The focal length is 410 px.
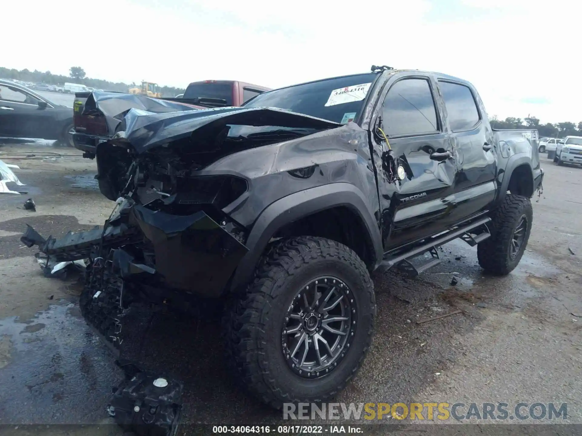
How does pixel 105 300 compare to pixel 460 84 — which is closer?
pixel 105 300

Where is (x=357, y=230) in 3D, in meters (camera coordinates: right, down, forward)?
(0.43, 0.08, 2.67)

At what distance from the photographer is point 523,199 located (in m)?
4.62

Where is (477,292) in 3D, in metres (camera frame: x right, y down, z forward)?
(1.90, 0.76, 4.22)

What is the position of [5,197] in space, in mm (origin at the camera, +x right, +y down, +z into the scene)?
(-4361, -317, 6324)

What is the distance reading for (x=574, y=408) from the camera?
2.47m

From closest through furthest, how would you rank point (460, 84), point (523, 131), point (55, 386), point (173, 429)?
point (173, 429) → point (55, 386) → point (460, 84) → point (523, 131)

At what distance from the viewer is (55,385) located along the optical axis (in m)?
2.40

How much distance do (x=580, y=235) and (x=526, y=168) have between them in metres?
2.88

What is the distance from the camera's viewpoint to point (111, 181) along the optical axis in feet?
9.95

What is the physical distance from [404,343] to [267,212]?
5.68 ft

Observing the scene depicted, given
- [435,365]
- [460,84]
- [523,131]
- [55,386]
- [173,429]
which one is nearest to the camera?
[173,429]

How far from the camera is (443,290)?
4.20 metres

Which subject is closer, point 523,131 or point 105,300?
point 105,300

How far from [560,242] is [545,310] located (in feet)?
10.2

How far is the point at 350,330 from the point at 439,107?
2.21 m

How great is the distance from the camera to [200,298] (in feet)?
7.17

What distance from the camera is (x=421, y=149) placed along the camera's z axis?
318 cm

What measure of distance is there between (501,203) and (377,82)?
7.72 ft

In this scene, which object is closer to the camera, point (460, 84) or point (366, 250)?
point (366, 250)

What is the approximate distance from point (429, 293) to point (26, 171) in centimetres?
841

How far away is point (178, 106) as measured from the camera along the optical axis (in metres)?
6.30

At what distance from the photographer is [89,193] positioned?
23.5 feet
